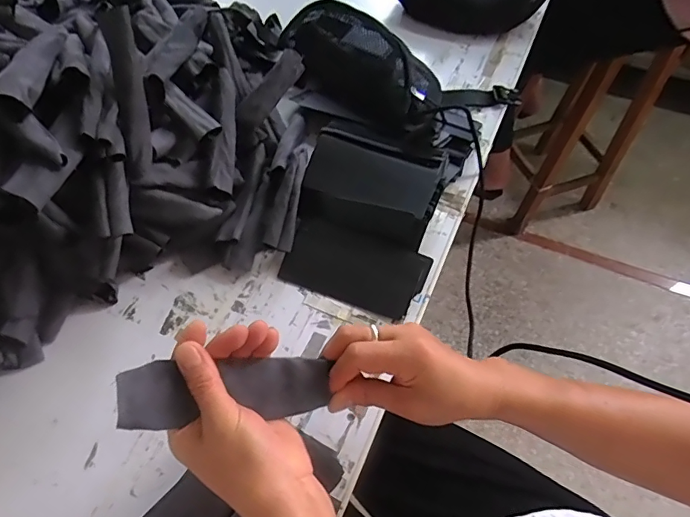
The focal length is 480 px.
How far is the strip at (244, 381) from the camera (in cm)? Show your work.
Edges: (116, 397), (331, 393)
Physical span ~ 14.8 cm
Span in pixels = sqrt((331 - 116)**2 + (397 - 393)**2) = 215 px
Distance from the camera = focal length * physical span / span in pixels = 480 * 14.8 / 215 = 33.0 cm
